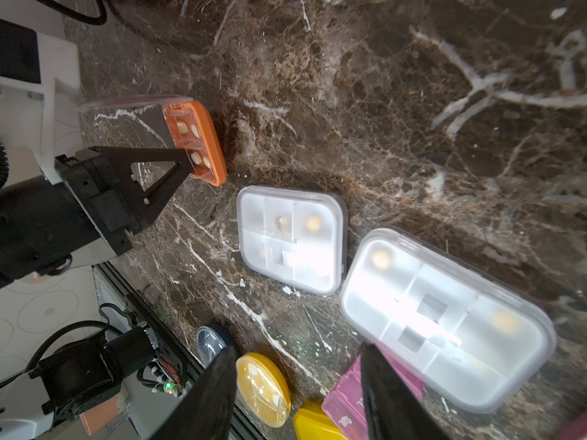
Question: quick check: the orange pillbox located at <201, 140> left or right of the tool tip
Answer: left

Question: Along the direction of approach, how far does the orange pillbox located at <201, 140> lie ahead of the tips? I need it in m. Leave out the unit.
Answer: 0.15

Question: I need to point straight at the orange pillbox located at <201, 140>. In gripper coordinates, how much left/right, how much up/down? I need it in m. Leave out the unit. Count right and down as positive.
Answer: -0.09, -0.05

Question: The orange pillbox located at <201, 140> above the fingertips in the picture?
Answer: yes

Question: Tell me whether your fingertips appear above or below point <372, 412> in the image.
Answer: above

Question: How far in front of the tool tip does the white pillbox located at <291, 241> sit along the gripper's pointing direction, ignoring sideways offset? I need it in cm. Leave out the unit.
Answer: 9

